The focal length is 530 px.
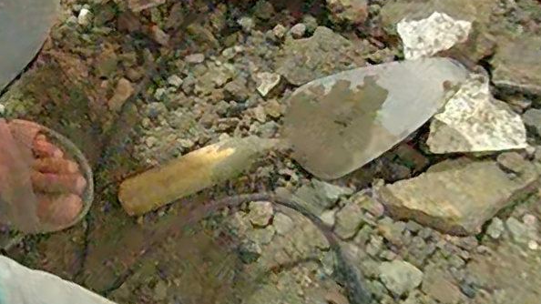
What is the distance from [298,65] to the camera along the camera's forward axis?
51.8cm

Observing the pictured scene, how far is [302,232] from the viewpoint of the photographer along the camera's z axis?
488 millimetres

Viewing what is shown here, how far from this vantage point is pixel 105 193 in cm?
49.9

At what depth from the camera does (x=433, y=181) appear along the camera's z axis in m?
0.50

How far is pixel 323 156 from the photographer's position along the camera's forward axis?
495 mm

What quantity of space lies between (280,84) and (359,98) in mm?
81

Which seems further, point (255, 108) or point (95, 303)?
point (255, 108)

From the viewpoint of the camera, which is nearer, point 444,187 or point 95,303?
point 95,303

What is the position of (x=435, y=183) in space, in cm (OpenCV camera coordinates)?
(14.2, 2.5, 49.6)

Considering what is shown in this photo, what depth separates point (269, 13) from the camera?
1.747ft

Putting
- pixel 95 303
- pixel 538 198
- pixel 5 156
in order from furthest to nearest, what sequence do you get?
pixel 538 198 → pixel 5 156 → pixel 95 303

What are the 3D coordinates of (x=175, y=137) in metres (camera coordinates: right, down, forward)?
(-0.096, -0.014, 0.523)

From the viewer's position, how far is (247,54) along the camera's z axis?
1.775 feet

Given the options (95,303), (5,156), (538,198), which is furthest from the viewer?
(538,198)

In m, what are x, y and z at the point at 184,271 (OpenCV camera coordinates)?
(-0.080, 0.107, 0.495)

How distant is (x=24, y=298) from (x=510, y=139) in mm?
432

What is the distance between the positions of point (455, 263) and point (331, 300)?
0.371ft

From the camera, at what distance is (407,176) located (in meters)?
0.50

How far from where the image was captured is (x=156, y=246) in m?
0.50

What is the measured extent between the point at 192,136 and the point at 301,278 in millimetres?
164

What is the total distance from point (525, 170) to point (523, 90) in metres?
0.07

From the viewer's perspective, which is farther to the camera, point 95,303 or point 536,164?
point 536,164
